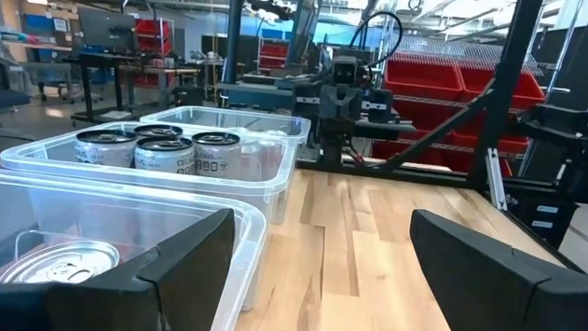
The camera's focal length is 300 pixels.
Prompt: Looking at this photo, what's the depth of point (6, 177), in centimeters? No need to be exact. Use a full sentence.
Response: The z-distance from the camera to point (6, 177) is 24 cm.

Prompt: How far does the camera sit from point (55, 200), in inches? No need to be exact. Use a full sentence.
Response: Measured from the camera, point (55, 200) is 10 in away.

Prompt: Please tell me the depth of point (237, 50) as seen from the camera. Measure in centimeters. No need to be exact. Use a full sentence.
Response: The range from the camera to point (237, 50) is 121 cm.

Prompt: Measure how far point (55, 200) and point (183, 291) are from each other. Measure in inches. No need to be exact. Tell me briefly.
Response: Straight-line distance, point (55, 200) to point (183, 291): 10 in.

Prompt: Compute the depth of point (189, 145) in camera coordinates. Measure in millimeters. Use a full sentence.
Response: Point (189, 145) sits 310 mm from the camera.

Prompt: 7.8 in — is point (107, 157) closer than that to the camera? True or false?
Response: false

